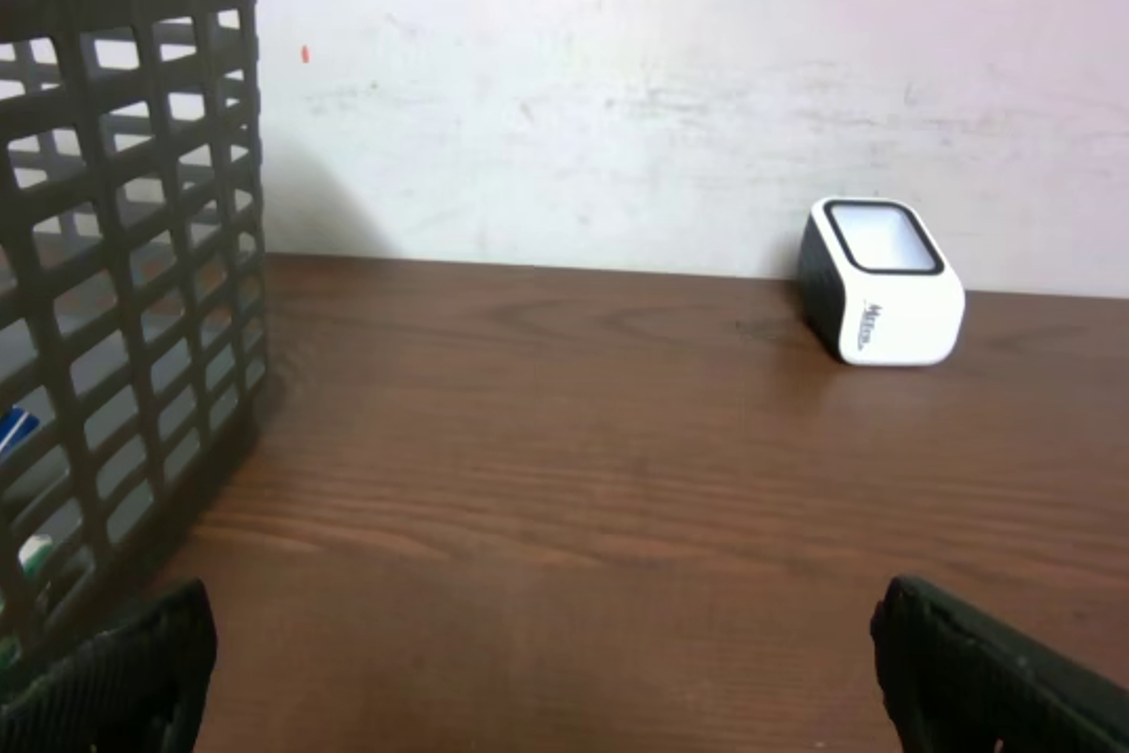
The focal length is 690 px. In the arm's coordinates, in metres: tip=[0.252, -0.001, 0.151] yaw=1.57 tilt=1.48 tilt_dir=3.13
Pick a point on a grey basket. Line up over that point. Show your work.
Grey basket: pixel (64, 194)
Going straight down, the gripper lands: below the image
Gap right in the image ≈ -0.137 m
Gap up in the image ≈ 0.129 m
Image right, in the arm's axes = (cos(yaw), sin(yaw)) = (cos(1.57), sin(1.57)) = (0.001, 1.000)
Image up, in the arm's axes = (-sin(yaw), cos(yaw)) = (-1.000, 0.001)
Move = gap right × image right + gap up × image up = -0.137 × (0.001, 1.000) + 0.129 × (-1.000, 0.001) = (-0.129, -0.137) m
Target = tip + move = (0.252, -0.001) + (-0.129, -0.137) = (0.123, -0.138) m
Length of the move = √((-0.129)² + (-0.137)²) = 0.188 m
Lined up already (within 0.02 m)? 0.188 ≥ 0.02, so no
